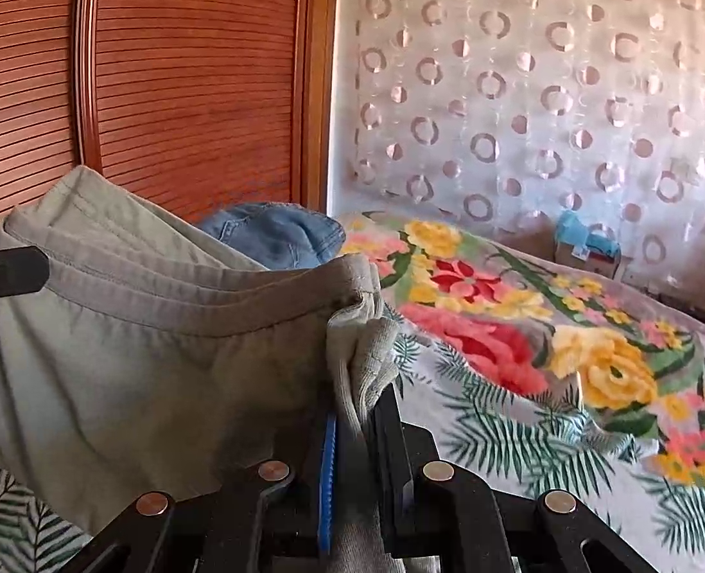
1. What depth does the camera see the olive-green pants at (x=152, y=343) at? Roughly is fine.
17 centimeters.
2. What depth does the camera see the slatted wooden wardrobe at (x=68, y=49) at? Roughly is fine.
54 centimeters.
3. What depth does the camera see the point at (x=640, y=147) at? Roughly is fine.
143 centimeters.
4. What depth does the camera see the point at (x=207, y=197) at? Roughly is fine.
100 centimeters.
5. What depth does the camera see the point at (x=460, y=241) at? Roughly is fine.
134 centimeters.
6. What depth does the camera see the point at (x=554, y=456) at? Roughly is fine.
31 centimeters.
